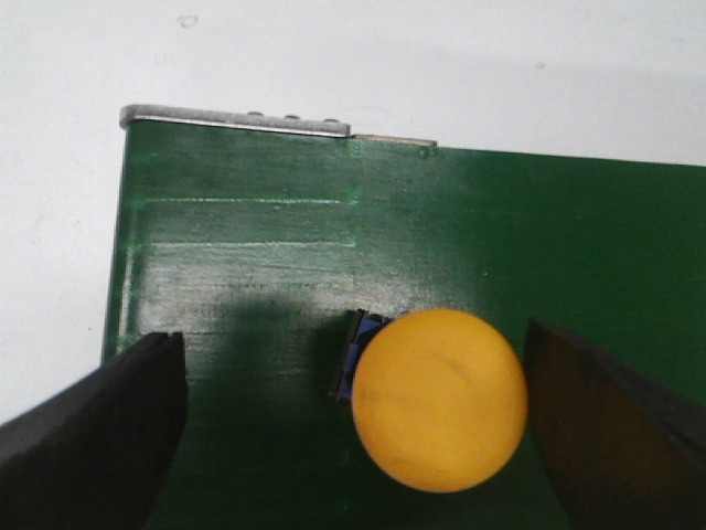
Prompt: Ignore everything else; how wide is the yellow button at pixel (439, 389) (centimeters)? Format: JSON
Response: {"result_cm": 3.8}

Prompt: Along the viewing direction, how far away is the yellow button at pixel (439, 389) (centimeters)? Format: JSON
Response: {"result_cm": 11.5}

